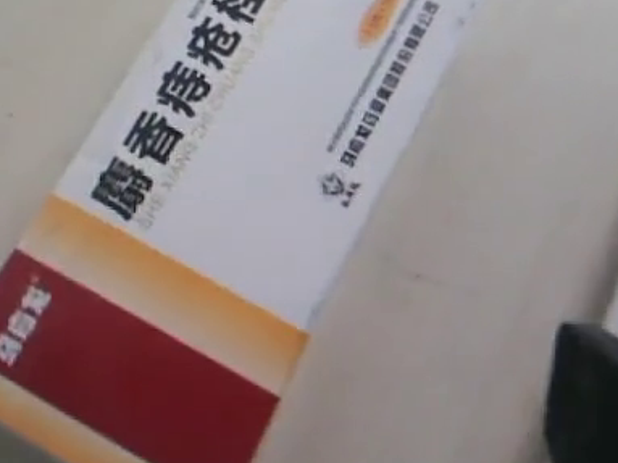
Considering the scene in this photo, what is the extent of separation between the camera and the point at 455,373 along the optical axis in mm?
179

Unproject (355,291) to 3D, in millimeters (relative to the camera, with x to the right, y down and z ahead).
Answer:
(11, 13, 183)

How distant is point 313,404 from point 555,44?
104 mm

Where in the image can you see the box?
(241, 184)

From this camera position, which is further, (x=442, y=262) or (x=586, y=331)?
(x=442, y=262)

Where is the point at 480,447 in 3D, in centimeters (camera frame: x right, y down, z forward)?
(3.6, 4.5, 17.6)

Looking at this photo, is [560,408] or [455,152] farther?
[455,152]

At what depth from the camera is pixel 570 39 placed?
0.196 meters

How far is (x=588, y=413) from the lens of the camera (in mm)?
112

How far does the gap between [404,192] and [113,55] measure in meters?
0.080

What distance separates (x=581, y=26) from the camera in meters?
0.196

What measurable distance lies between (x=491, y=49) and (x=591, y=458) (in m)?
0.112

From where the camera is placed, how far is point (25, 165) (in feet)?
0.617

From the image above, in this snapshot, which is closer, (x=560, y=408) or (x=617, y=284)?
(x=560, y=408)

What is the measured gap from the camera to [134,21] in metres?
0.196

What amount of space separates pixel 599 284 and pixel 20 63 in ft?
0.483

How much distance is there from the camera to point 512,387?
17.9cm

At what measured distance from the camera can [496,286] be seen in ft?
0.601
